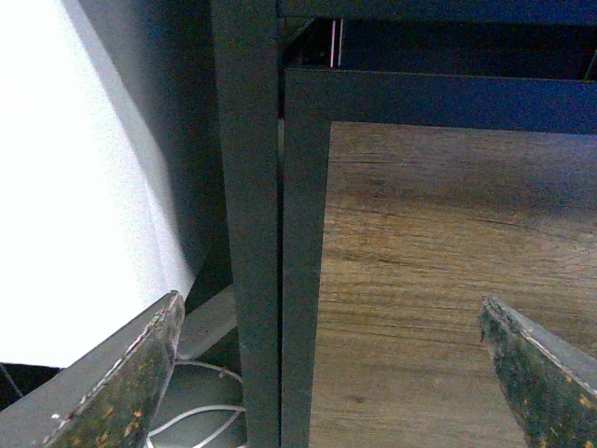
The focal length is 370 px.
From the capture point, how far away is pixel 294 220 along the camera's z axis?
0.25 metres

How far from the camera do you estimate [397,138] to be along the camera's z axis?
21.9cm

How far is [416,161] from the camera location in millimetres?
226

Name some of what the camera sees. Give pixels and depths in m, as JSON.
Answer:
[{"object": "wood panel", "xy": [448, 281], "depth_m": 0.276}]

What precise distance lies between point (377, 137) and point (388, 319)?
157mm

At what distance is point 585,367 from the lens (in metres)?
0.07

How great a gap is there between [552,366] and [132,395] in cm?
8.5

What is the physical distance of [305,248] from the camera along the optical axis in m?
0.27

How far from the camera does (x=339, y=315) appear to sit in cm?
30.7

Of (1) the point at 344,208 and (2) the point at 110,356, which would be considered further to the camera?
(1) the point at 344,208

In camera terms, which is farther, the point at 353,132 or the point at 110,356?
the point at 353,132

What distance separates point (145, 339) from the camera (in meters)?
0.08

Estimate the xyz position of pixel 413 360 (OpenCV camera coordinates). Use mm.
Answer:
(103, 118, 330)

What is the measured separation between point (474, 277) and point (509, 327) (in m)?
0.20

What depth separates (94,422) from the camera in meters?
0.06

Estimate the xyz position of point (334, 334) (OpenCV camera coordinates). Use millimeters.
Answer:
(32, 92, 322)

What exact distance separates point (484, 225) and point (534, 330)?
7.20 inches
